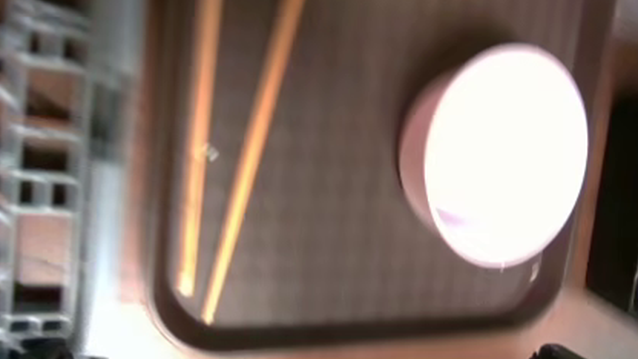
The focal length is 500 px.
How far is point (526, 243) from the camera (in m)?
0.33
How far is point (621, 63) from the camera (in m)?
0.37
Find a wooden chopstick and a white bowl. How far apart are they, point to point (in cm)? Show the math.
Wooden chopstick: pixel (250, 166), depth: about 27.6 cm
White bowl: pixel (493, 146), depth: about 33.4 cm
Offset across the image: about 15.8 cm
Depth offset = 33.4 - 27.6 = 5.8 cm
Total distance = sqrt(offset across the image^2 + depth offset^2) = sqrt(15.8^2 + 5.8^2) = 16.8 cm
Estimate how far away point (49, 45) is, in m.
0.23
